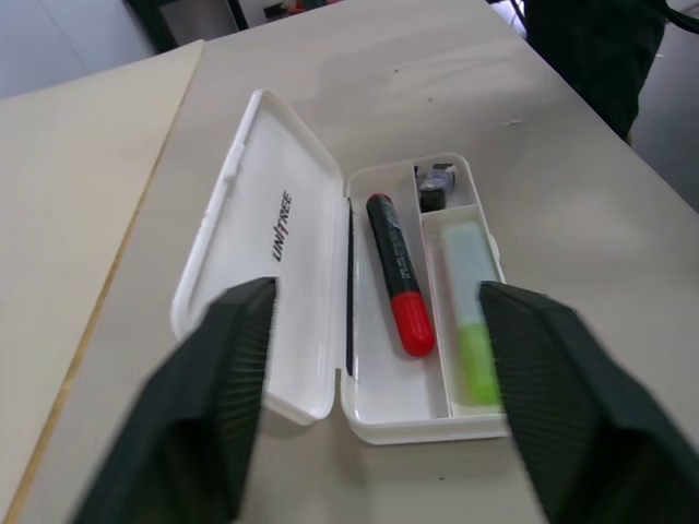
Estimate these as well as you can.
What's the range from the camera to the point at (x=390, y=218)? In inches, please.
10.5 in from the camera.

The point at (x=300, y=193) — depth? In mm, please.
About 259 mm from the camera.

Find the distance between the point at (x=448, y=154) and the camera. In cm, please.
Depth: 30.5 cm.

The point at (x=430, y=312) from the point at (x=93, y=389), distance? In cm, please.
20.4 cm

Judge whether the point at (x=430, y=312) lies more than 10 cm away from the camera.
Yes.

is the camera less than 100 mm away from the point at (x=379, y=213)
No.

